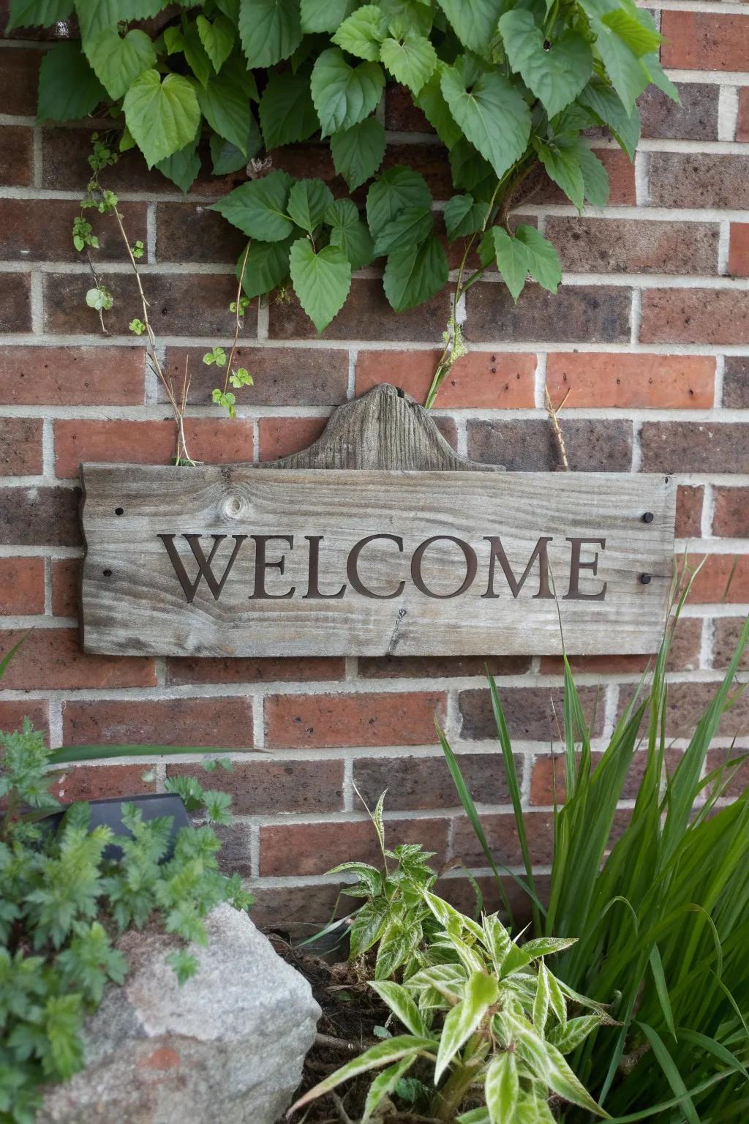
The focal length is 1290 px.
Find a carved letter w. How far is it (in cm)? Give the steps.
Location: (201, 563)
Edge pixels: (172, 563), (234, 562)
Size in pixels = sqrt((234 - 172)^2 + (563 - 562)^2) = 62 px
True size: about 6.1 cm
Distance from the camera = focal length * true size / size in pixels = 1290 * 6.1 / 62 = 126.9 cm
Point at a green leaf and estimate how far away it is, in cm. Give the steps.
Location: (488, 113)
Edge pixels: (455, 64), (519, 159)
Size in pixels = sqrt((519 - 455)^2 + (159 - 64)^2) = 115 px
True size: about 10.4 cm
Distance from the camera = focal length * true size / size in pixels = 1290 * 10.4 / 115 = 116.7 cm
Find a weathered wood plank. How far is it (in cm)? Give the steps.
Location: (374, 570)
Edge pixels: (86, 557), (671, 561)
Size in pixels = sqrt((671 - 86)^2 + (561 - 557)^2) = 585 px
True size: about 58.3 cm
Distance from the camera = focal length * true size / size in pixels = 1290 * 58.3 / 585 = 128.6 cm
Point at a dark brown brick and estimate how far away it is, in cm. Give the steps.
Location: (163, 300)
Edge pixels: (46, 302), (253, 312)
Size in pixels = sqrt((253 - 46)^2 + (312 - 302)^2) = 207 px
True size: about 20.3 cm
Distance from the camera = focal length * true size / size in pixels = 1290 * 20.3 / 207 = 126.5 cm
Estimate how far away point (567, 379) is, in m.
1.326
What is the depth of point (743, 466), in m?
1.363
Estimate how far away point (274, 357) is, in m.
1.287
